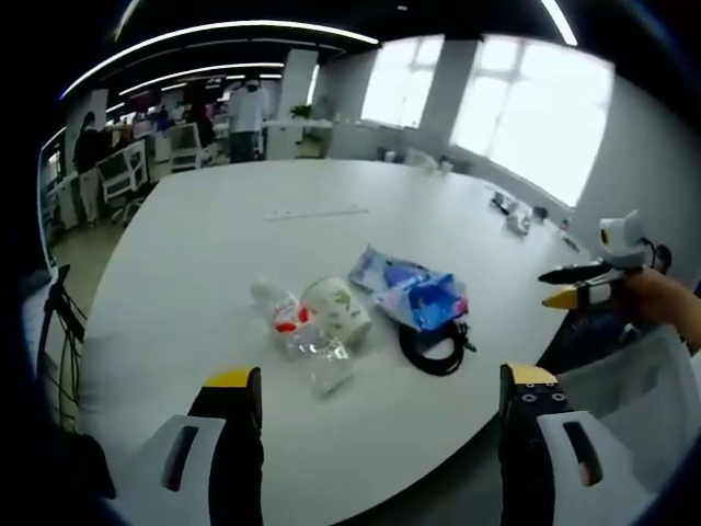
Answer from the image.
Can you estimate how far the surface at (483, 362) is from the surface at (256, 269)?
a) 72 cm
b) 42 cm
c) 123 cm
d) 213 cm
b) 42 cm
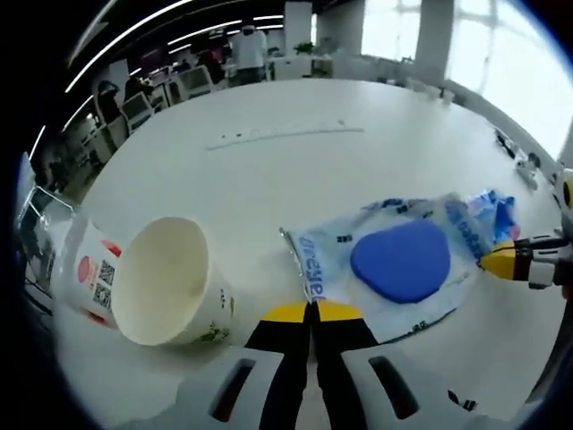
Can you estimate how far the surface at (210, 273) is from the surface at (209, 331)?
a) 6 cm
b) 19 cm
c) 11 cm
d) 4 cm
d) 4 cm
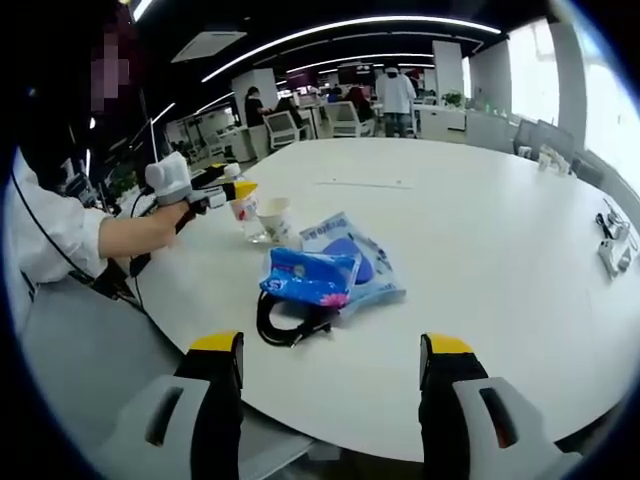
Can you estimate how far the surface at (412, 216) is from the surface at (329, 302)?
a) 59 cm
b) 7 cm
c) 14 cm
d) 28 cm
d) 28 cm
